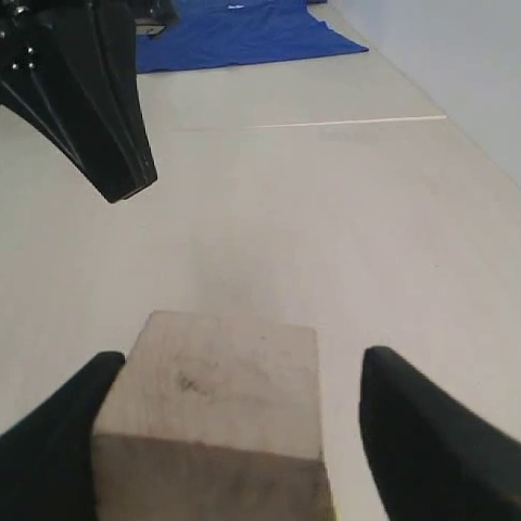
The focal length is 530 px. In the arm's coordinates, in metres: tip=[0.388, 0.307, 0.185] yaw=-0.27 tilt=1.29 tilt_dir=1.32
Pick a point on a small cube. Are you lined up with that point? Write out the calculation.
Small cube: at (219, 392)
Going straight down, the gripper lands at: (245, 390)
Gap right in the picture: about -0.004 m
Gap up in the picture: about -0.015 m
Picture right, in the arm's axes = (cos(yaw), sin(yaw)) = (cos(-0.27), sin(-0.27)) = (0.964, -0.267)
Picture up, in the arm's axes = (-sin(yaw), cos(yaw)) = (0.267, 0.964)
Move = gap right * picture right + gap up * picture up = -0.004 * (0.964, -0.267) + (-0.015) * (0.267, 0.964) = (-0.008, -0.013) m
New position = tip + move = (0.388, 0.307) + (-0.008, -0.013) = (0.380, 0.294) m
Distance to move = sqrt((-0.008)^2 + (-0.013)^2) = 0.015 m
Lined up (within 0.02 m)? 0.015 < 0.02, so yes
